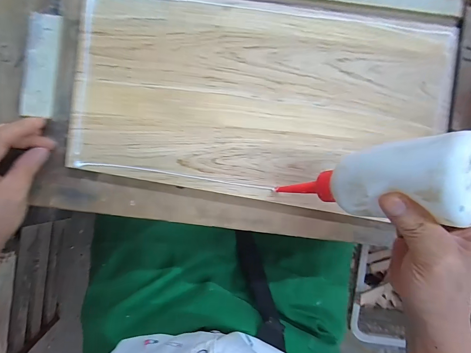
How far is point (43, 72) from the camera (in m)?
0.306
